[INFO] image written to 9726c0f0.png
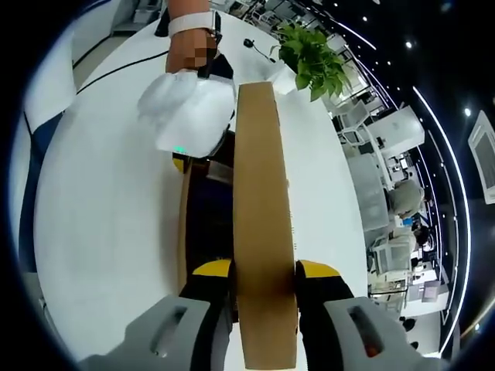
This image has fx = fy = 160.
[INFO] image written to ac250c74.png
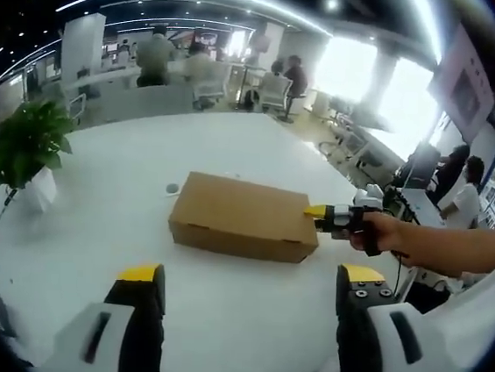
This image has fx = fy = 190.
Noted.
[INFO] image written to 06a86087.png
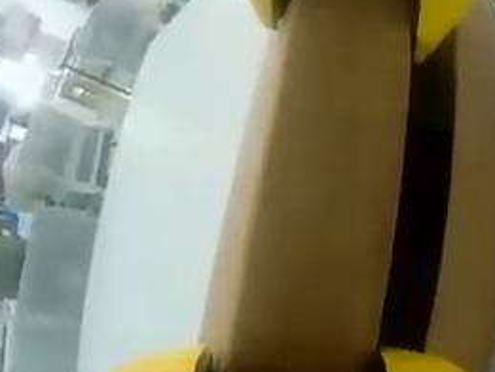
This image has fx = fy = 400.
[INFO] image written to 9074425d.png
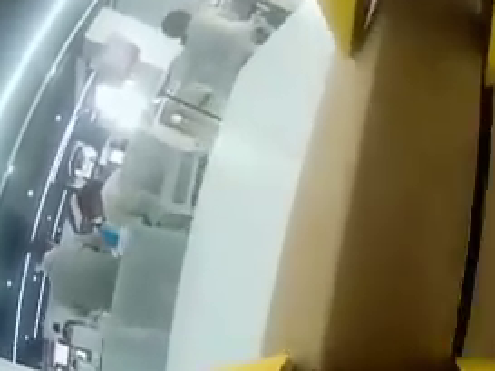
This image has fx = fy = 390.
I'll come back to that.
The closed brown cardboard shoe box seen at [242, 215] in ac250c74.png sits 362 mm from the camera.
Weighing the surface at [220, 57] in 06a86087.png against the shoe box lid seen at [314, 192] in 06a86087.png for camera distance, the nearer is the shoe box lid seen at [314, 192] in 06a86087.png.
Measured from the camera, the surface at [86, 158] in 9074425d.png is 3639 mm away.
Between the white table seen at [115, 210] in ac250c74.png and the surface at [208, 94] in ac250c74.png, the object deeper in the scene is the surface at [208, 94] in ac250c74.png.
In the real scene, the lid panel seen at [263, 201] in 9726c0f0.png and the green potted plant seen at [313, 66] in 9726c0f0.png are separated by 566 mm, point to point.
